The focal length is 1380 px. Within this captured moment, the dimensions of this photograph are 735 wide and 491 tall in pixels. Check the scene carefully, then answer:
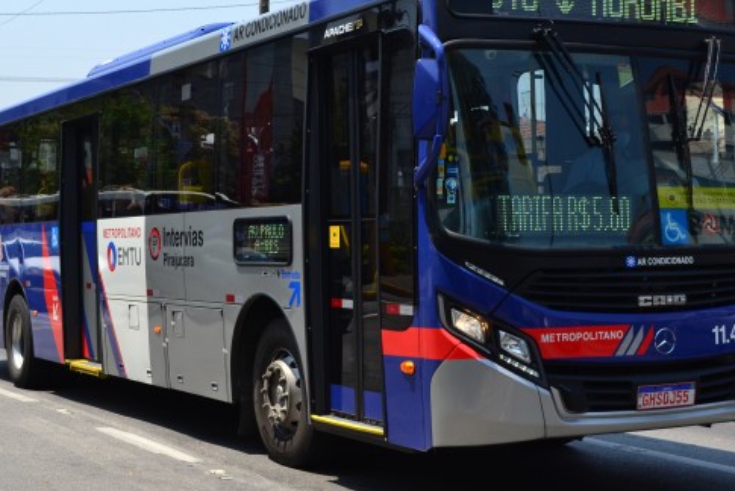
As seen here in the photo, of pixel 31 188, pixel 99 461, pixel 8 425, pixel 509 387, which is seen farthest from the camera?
pixel 31 188

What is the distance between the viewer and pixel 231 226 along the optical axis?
34.5ft

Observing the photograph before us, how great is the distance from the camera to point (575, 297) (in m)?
7.77

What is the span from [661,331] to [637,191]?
0.82 metres

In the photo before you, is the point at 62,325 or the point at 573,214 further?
the point at 62,325

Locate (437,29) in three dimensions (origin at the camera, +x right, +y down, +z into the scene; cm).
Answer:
(40, -123, 782)

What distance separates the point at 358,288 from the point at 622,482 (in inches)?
89.3

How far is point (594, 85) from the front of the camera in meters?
8.04

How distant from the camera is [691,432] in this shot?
38.6 ft

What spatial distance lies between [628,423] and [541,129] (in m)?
1.74

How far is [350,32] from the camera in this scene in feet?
28.6

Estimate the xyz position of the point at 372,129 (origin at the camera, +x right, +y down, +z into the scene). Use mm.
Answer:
(28, -716, 8513)

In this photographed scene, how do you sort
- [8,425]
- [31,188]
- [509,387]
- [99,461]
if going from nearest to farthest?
[509,387] < [99,461] < [8,425] < [31,188]

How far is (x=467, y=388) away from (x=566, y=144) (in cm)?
151

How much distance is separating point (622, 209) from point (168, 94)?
5.19 meters

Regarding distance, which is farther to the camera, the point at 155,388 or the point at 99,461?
the point at 155,388

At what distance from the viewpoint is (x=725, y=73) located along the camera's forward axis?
8.54 m

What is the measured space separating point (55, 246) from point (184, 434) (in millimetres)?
3650

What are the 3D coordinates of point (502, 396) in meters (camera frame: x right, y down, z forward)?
(0.74, 0.83, 7.58)

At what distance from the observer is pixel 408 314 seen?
26.0 ft

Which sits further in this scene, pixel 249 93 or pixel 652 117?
pixel 249 93

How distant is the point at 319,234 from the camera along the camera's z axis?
9053mm

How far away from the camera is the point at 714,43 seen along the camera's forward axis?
843 cm
